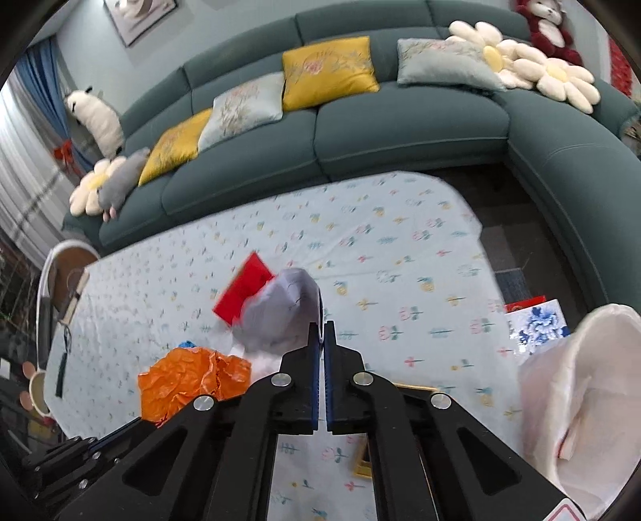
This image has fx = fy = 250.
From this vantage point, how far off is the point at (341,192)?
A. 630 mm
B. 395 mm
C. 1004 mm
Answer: B
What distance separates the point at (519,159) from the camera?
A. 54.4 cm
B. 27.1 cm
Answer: A
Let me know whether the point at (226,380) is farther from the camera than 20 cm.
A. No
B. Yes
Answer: A
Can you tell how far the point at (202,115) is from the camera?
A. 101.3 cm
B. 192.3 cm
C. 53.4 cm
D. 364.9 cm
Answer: A
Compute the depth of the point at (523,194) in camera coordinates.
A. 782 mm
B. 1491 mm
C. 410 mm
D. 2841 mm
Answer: A
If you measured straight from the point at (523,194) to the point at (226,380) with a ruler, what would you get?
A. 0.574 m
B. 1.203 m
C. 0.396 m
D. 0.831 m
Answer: B
